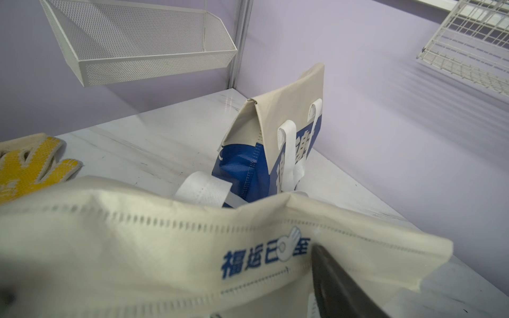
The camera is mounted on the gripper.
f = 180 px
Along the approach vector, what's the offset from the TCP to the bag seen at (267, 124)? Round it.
Around 0.11 m.
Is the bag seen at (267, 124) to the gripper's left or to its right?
Right.
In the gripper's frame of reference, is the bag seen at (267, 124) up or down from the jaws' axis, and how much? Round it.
Up: 0.03 m.
